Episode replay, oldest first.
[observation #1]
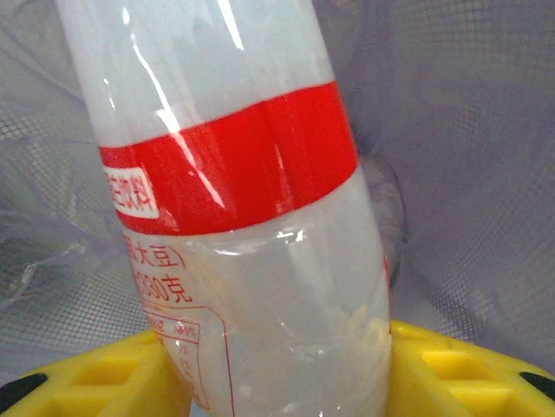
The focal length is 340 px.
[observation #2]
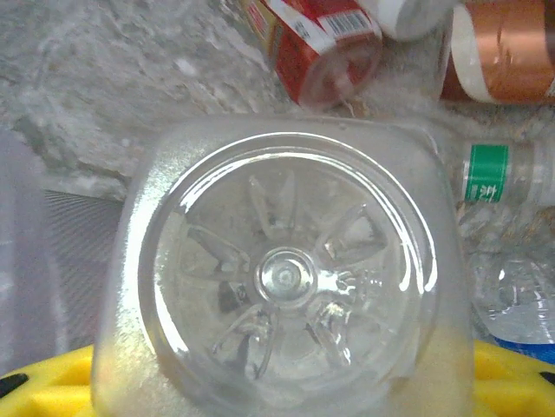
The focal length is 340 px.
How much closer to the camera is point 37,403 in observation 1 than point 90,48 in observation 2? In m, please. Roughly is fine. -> 0.37 m
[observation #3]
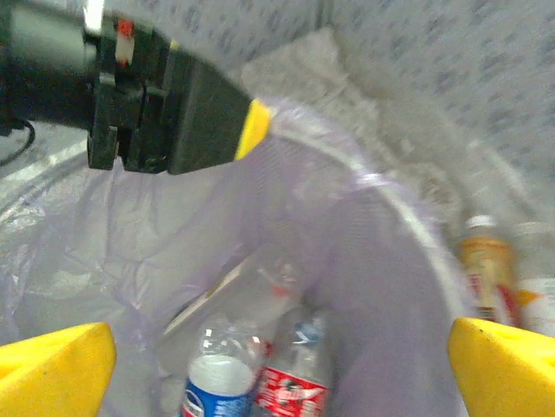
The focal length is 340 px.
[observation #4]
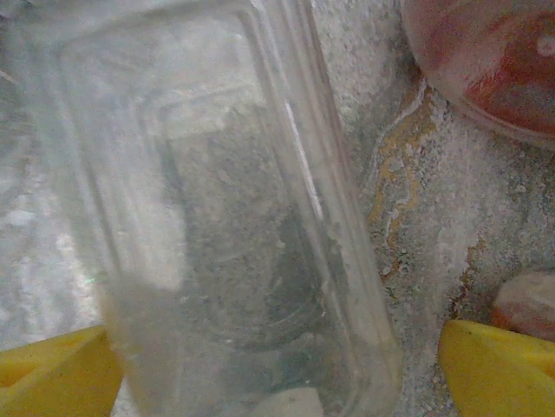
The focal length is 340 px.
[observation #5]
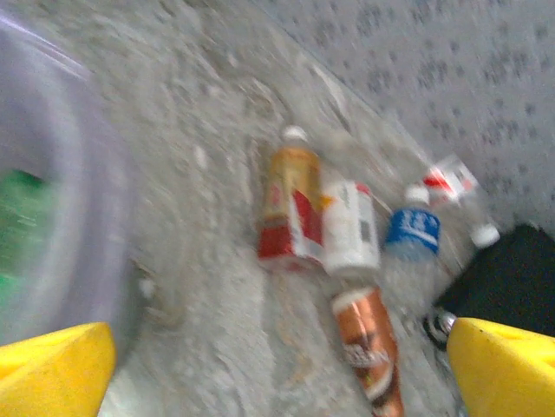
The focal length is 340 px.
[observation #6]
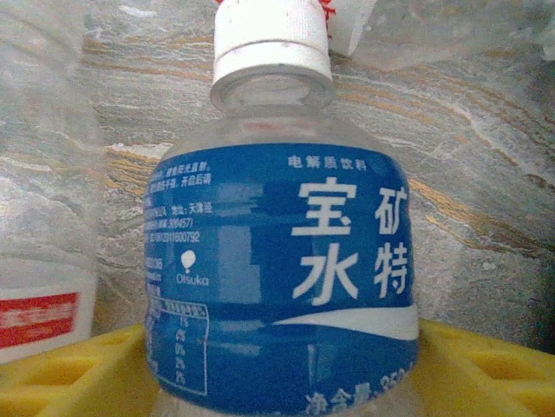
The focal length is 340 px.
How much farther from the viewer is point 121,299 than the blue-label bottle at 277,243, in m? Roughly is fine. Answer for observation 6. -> 0.06 m
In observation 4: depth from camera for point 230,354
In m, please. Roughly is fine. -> 0.12 m
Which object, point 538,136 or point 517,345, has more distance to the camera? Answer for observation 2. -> point 538,136
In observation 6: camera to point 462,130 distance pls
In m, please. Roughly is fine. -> 0.12 m
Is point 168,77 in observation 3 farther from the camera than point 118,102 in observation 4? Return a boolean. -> true
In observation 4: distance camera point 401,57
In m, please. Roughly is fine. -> 0.11 m
